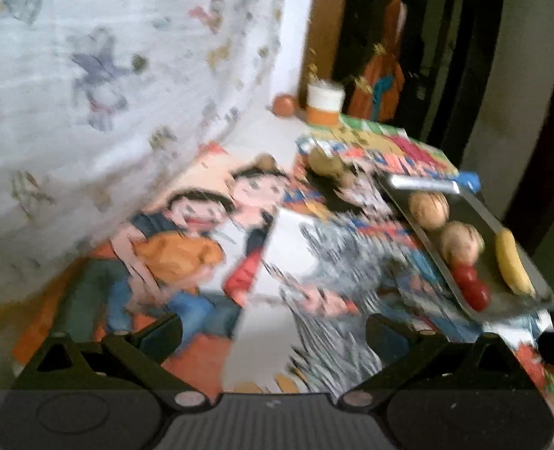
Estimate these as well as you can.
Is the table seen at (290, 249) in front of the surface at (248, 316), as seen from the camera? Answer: no
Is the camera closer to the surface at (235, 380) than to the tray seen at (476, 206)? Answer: yes
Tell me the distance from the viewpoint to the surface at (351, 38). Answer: 78.4 centimeters
